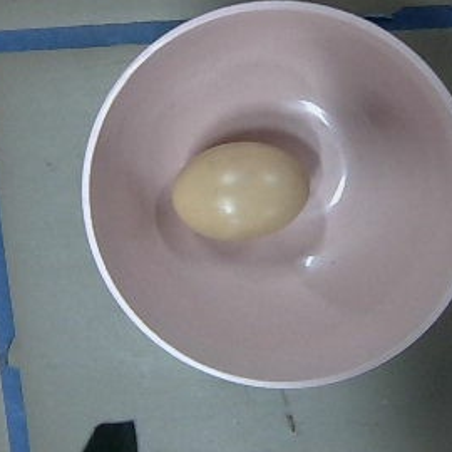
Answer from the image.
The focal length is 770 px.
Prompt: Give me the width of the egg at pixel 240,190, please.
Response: 4.1 centimetres

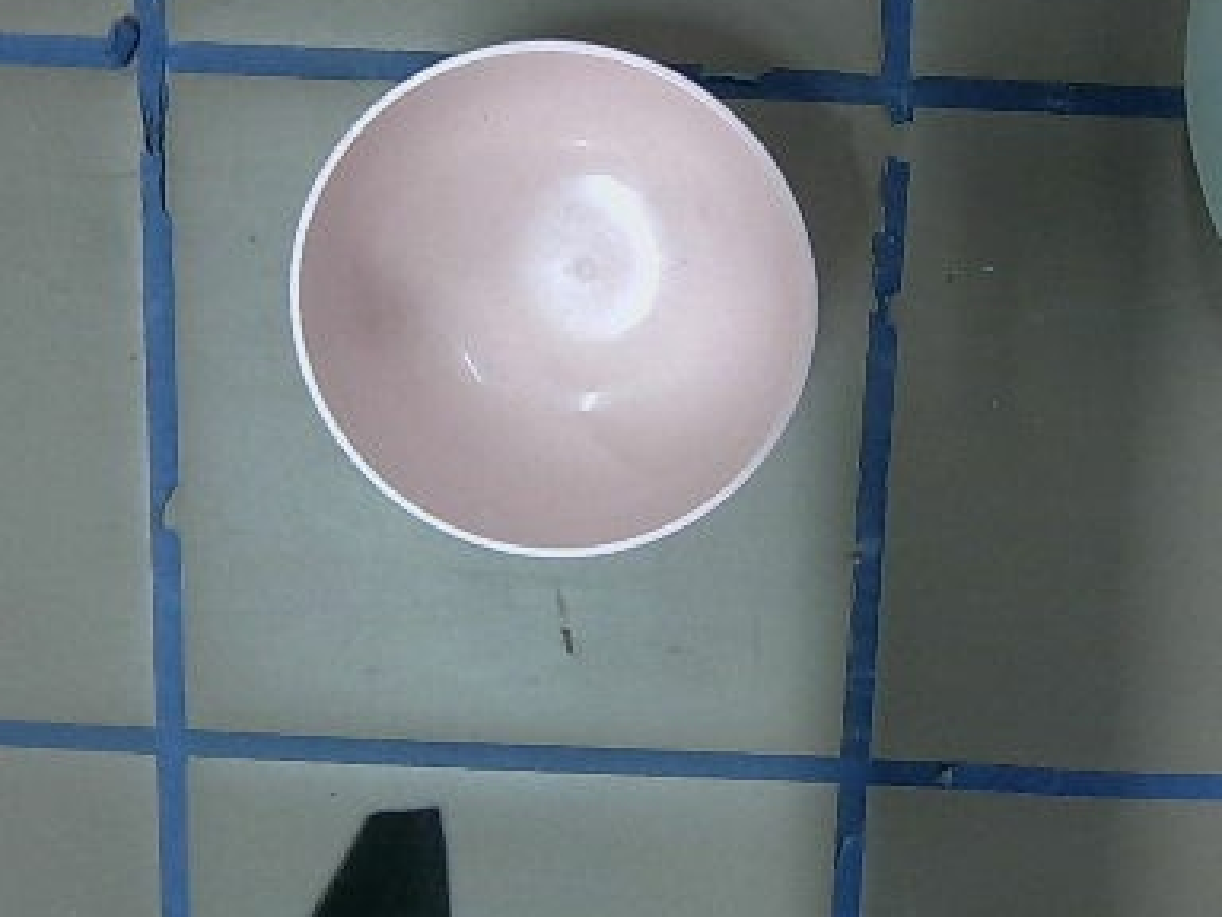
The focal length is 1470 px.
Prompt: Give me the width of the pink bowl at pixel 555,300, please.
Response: 14.8 centimetres

